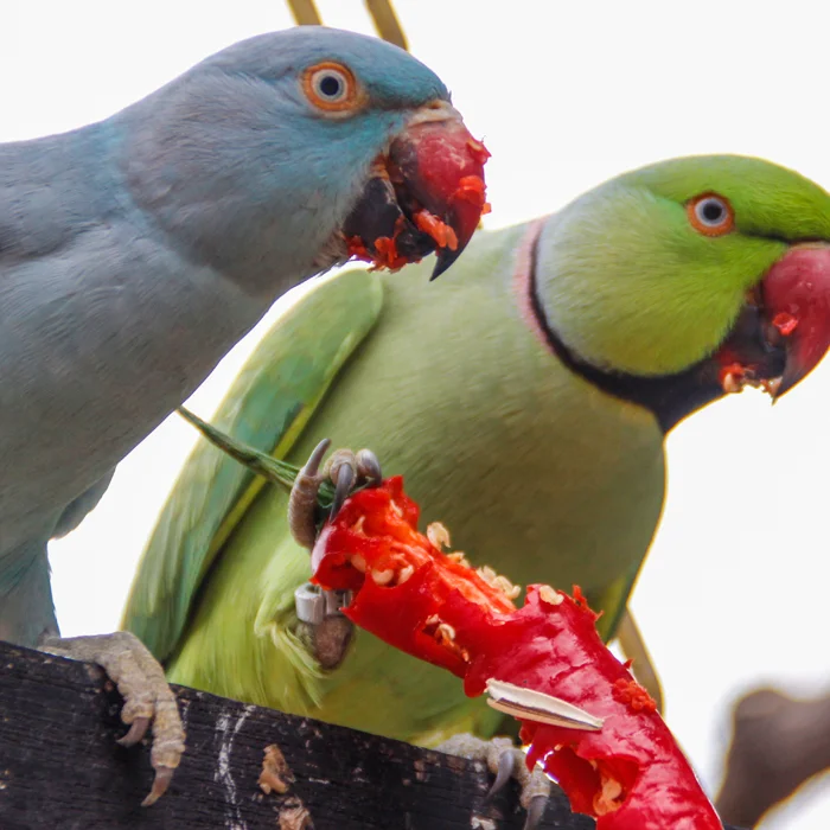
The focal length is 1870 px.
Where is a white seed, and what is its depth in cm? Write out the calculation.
Pixel: (538, 707)
Opposite edges: (487, 690), (601, 726)
Apparent size = sqrt((601 - 487)^2 + (726 - 690)^2) = 120 px
Physical size: about 1.6 cm
Depth = focal length * physical size / apparent size = 1870 * 1.6 / 120 = 24.9 cm
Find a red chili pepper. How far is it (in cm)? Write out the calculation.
Pixel: (515, 655)
Opposite edges: (337, 516), (717, 829)
Apparent size = sqrt((717 - 337)^2 + (829 - 516)^2) = 492 px
Physical size: about 6.8 cm
Depth = focal length * physical size / apparent size = 1870 * 6.8 / 492 = 25.8 cm
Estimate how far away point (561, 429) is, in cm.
38.0
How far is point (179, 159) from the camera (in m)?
0.31
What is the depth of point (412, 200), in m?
0.31
